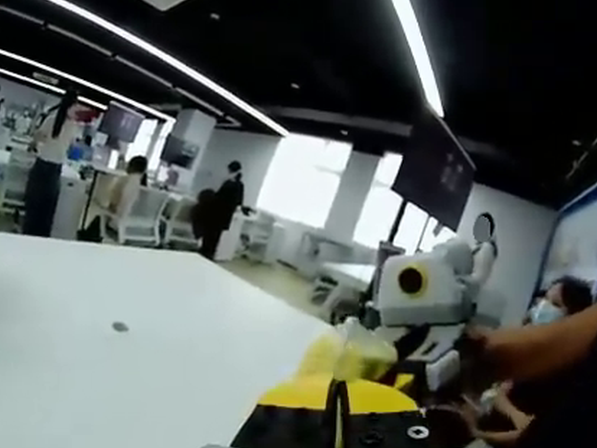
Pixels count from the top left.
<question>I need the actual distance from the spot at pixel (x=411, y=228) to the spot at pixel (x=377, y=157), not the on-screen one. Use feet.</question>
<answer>4.6 ft</answer>
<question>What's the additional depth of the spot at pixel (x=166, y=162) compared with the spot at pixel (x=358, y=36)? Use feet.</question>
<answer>3.3 ft</answer>
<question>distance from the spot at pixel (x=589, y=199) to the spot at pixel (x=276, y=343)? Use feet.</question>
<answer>10.8 ft</answer>
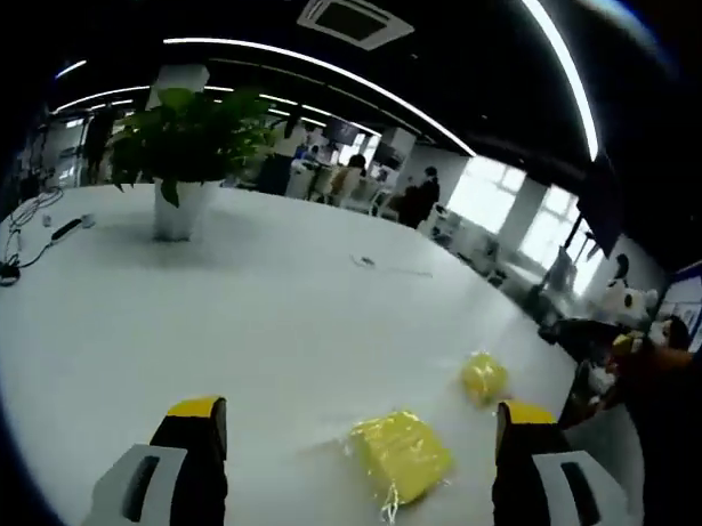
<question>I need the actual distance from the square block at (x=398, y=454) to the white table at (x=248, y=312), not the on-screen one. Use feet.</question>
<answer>0.9 ft</answer>
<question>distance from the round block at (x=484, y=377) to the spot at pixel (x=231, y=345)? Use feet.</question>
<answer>1.2 ft</answer>
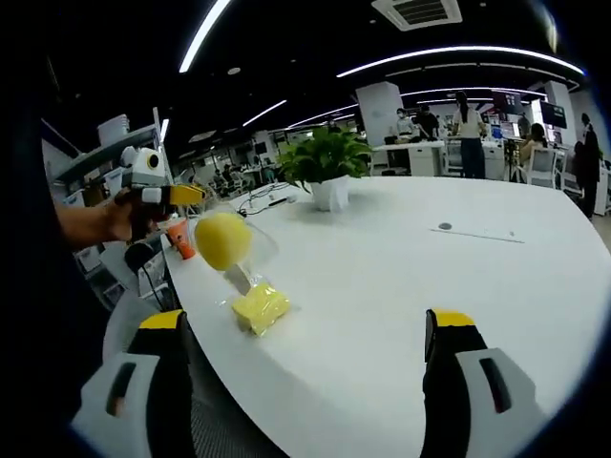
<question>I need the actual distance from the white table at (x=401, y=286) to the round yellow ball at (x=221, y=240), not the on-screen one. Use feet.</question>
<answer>1.0 ft</answer>
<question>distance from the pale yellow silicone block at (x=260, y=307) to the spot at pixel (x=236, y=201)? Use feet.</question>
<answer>4.4 ft</answer>
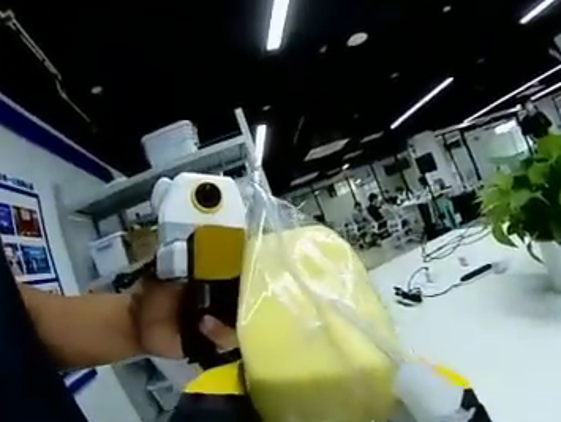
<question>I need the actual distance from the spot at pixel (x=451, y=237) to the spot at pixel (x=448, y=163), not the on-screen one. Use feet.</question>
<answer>14.5 ft</answer>
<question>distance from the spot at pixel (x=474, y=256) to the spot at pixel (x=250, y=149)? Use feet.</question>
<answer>5.2 ft</answer>
